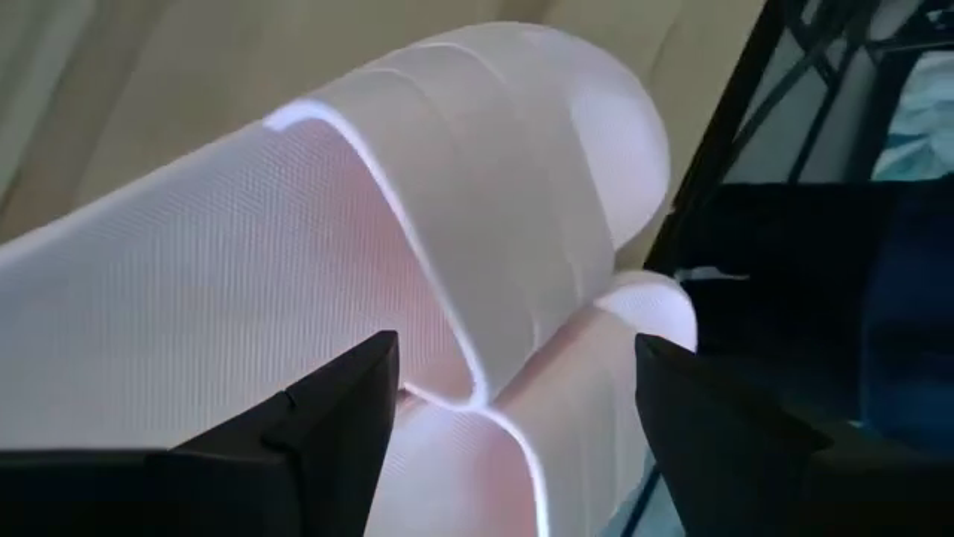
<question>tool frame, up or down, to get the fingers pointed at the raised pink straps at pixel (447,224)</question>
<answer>Up</answer>
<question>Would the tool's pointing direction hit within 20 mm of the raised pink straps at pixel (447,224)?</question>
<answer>No</answer>
